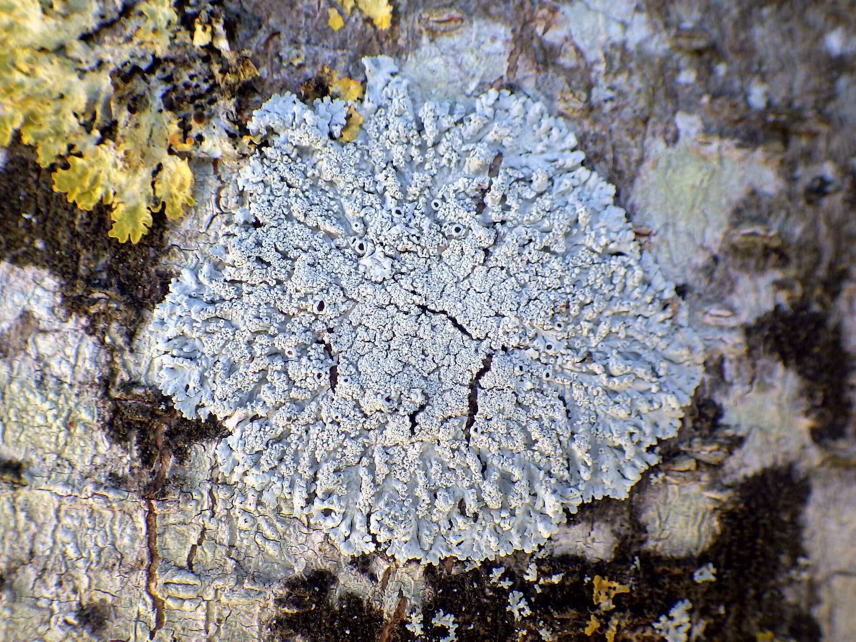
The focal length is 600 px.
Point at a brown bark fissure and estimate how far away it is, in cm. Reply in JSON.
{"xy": [475, 396], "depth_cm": 2.8}
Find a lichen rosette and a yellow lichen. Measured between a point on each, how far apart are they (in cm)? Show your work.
Lichen rosette: pixel (429, 327), depth ≈ 2.8 cm
Yellow lichen: pixel (346, 95), depth ≈ 2.8 cm
Offset in the image plane ≈ 1.1 cm
Depth offset = 2.8 - 2.8 = 0.0 cm
Total distance = √(offset in the image plane² + depth offset²) = √(1.1² + 0.0²) = 1.1 cm
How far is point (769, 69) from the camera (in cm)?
2.5
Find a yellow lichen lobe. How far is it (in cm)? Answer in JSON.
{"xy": [174, 186], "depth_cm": 2.7}
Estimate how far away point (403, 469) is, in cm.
2.8
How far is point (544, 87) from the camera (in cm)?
2.8
